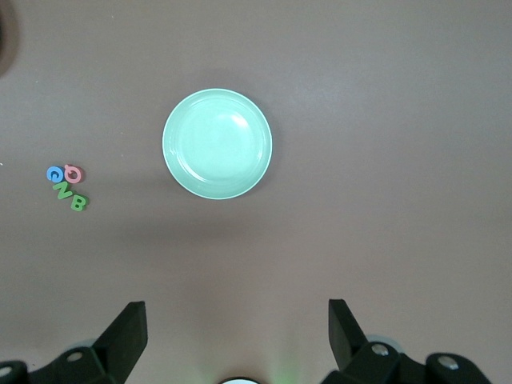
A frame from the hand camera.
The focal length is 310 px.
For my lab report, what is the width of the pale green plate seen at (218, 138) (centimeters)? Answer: 19.6
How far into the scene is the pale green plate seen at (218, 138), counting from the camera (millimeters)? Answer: 577
